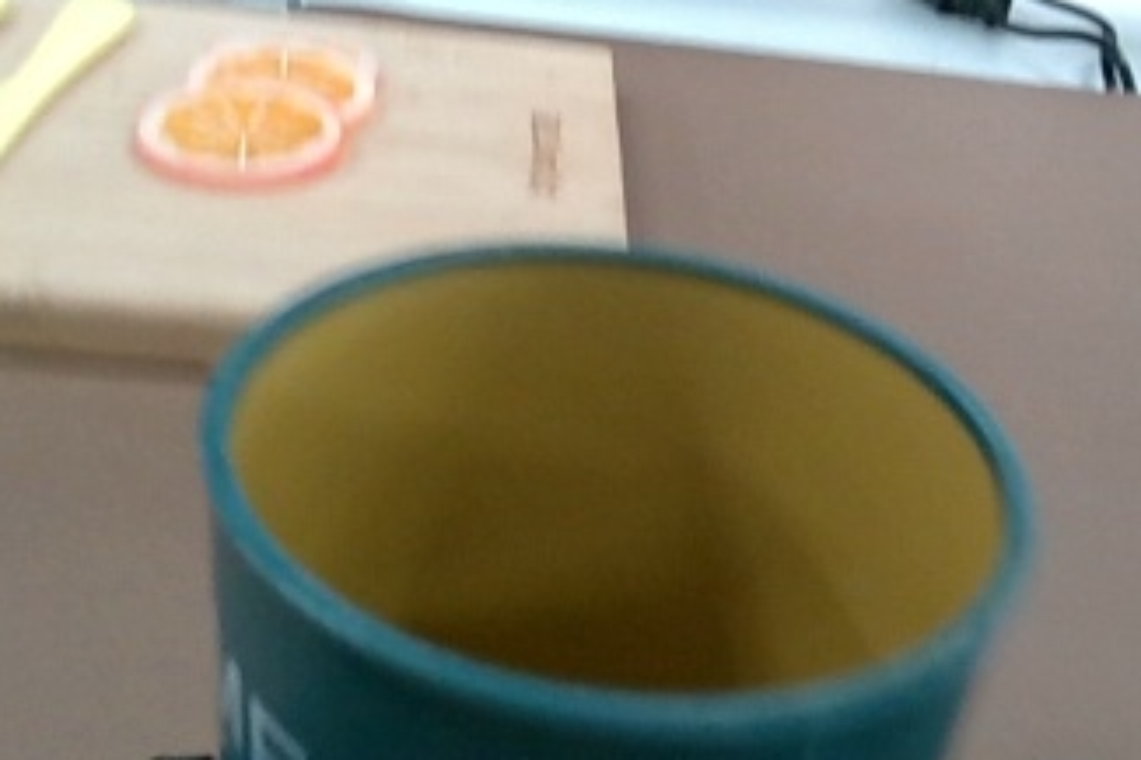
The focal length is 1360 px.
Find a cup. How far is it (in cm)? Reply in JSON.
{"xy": [621, 555], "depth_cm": 17.7}
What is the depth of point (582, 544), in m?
0.18
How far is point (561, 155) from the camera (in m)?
0.42
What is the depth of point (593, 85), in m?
0.48
